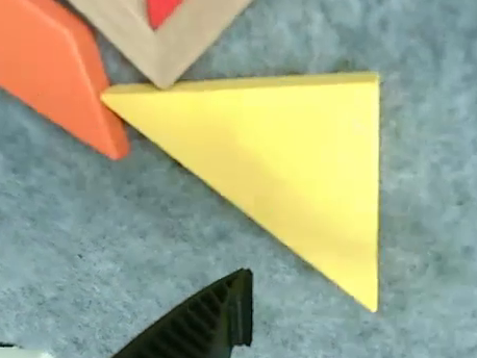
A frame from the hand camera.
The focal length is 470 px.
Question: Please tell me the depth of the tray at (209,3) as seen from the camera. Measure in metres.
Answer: 0.103 metres

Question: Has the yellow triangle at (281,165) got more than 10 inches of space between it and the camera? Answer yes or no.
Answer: no

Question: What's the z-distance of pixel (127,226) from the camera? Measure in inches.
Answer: 6.2 inches

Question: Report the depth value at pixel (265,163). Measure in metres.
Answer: 0.121 metres

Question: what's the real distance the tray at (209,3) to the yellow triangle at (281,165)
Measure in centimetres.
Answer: 4.1 centimetres

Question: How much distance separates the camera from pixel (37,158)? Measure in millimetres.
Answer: 152 millimetres

